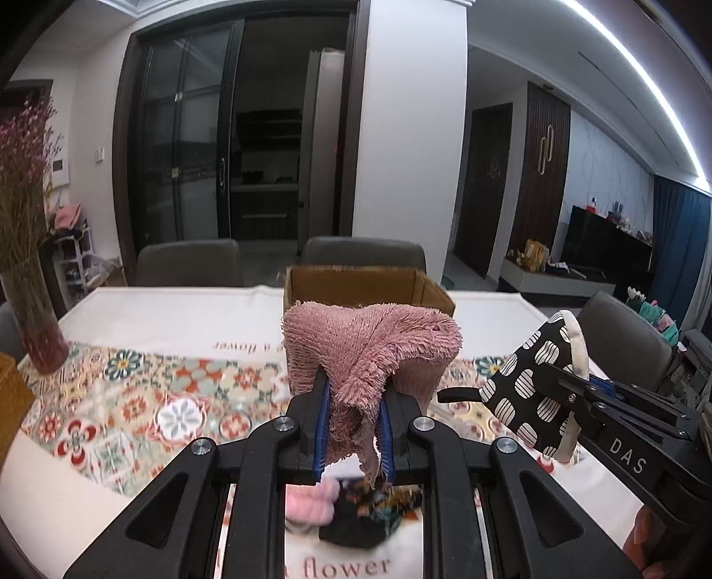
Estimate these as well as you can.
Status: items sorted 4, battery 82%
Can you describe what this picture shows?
A black gripper holds up a fluffy pink cloth over a dining table, while a second gripper on the right holds a black and white patterned fabric item, with a home interior behind.
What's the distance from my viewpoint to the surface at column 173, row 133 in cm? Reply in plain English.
Its depth is about 114.4 cm.
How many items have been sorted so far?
4 items
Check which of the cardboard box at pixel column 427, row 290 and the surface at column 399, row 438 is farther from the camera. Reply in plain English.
The cardboard box at pixel column 427, row 290, I'd say.
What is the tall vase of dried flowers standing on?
The vase is standing on the left side of the table.
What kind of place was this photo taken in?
It was taken inside a home, at a dining table with a living area behind it.
